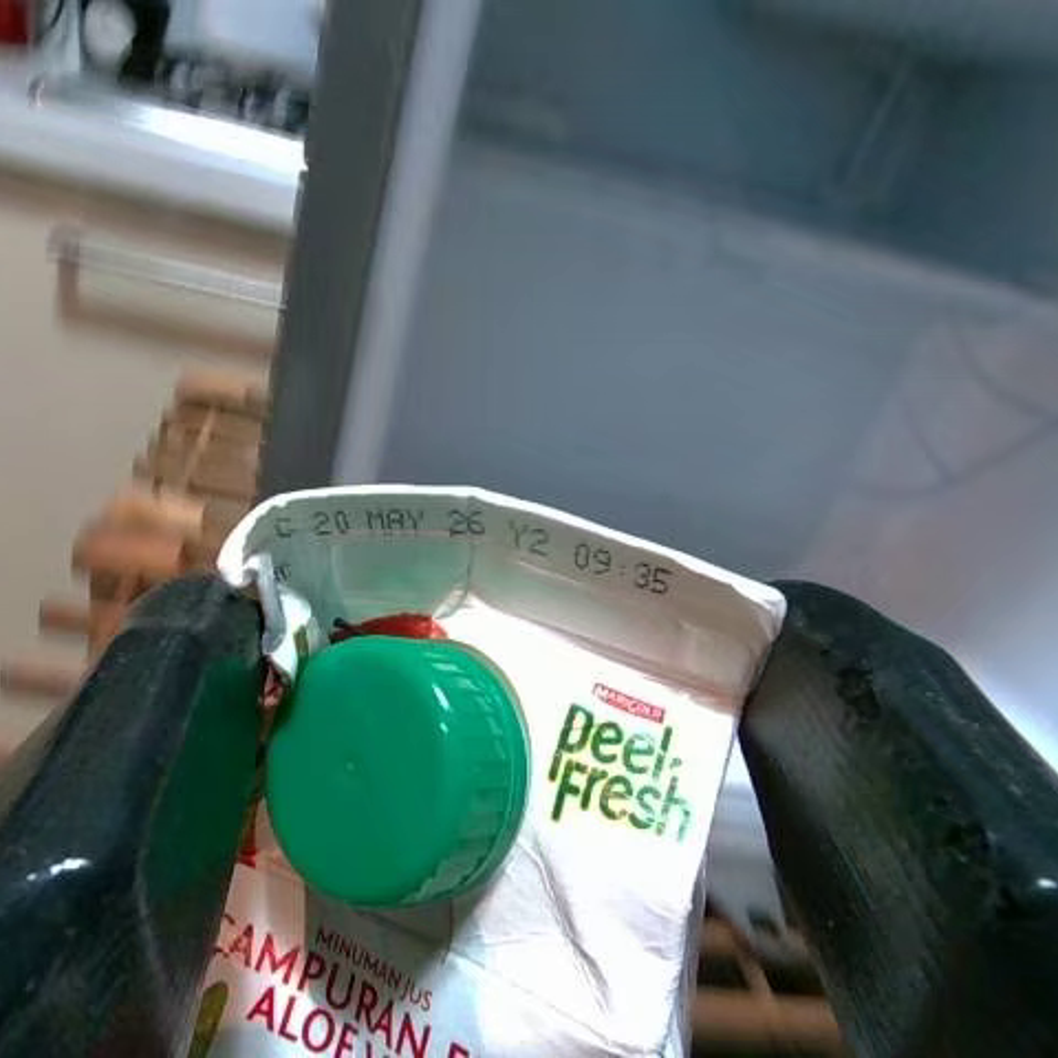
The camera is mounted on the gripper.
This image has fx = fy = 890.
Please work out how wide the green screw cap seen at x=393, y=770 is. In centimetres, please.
roughly 2.6 centimetres
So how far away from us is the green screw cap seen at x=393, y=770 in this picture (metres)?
Around 0.083 metres.
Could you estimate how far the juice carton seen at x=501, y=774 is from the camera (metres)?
Depth: 0.085 metres.
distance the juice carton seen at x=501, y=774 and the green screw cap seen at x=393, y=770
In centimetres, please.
That's roughly 1.0 centimetres.
